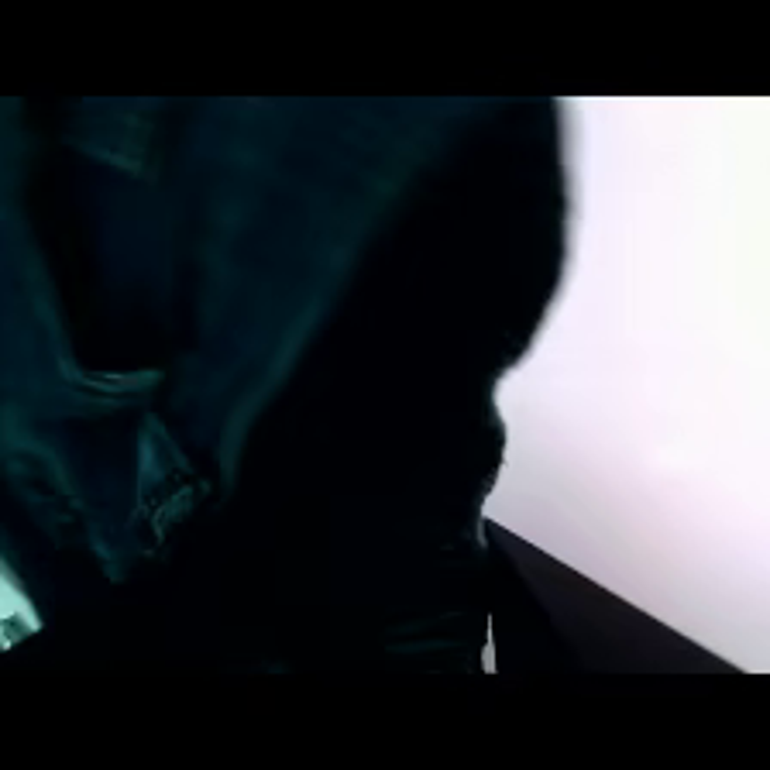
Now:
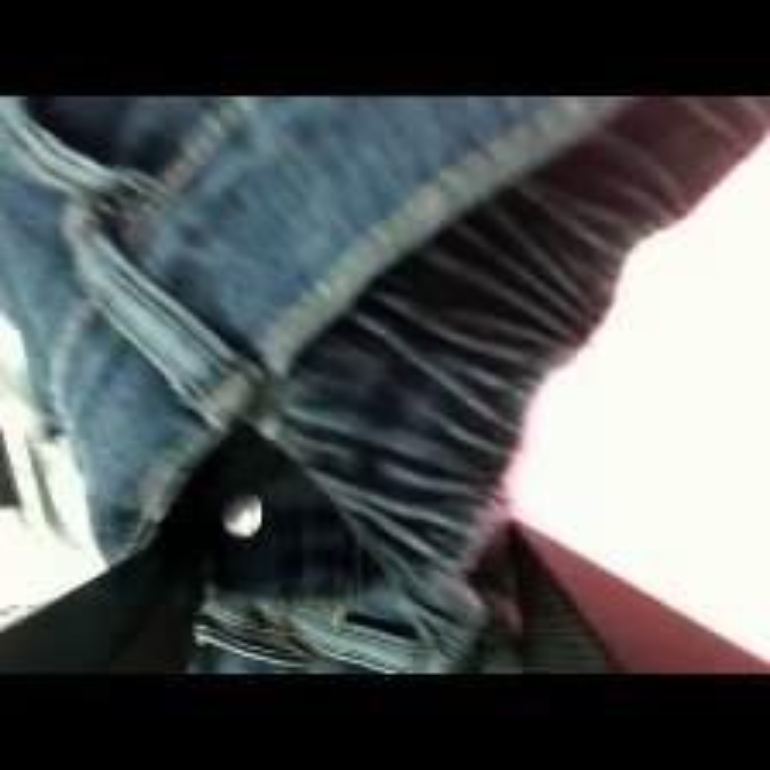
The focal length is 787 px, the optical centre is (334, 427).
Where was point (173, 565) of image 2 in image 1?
on the gripper
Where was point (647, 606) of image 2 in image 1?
on the gripper
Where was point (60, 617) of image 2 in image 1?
on the gripper
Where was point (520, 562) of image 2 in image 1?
on the gripper
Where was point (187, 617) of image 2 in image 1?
on the gripper
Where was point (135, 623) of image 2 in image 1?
on the gripper
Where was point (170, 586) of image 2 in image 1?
on the gripper
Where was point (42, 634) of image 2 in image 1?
on the gripper
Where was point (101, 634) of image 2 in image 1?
on the gripper
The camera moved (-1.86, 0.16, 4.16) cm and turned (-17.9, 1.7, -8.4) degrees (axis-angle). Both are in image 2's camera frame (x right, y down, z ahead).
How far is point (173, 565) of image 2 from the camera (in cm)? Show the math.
Match in image 1: it moves with the camera, so can't triangulate
Depth ≈ 14.1 cm
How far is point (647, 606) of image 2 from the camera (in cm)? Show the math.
Match in image 1: it moves with the camera, so can't triangulate
Depth ≈ 12.1 cm
